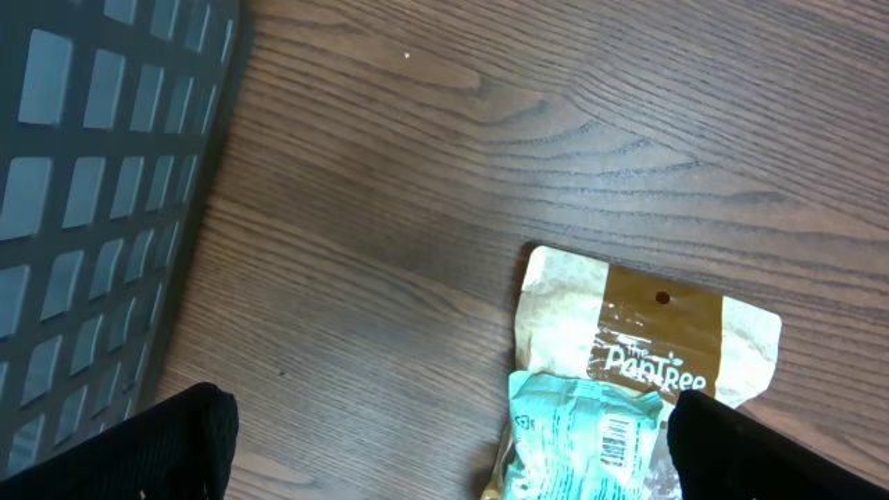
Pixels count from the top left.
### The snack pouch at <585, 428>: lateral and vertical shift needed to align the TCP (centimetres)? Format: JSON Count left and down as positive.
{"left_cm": -7.3, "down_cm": 11.5}

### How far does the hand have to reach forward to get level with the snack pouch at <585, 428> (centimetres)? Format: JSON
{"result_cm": 10.0}

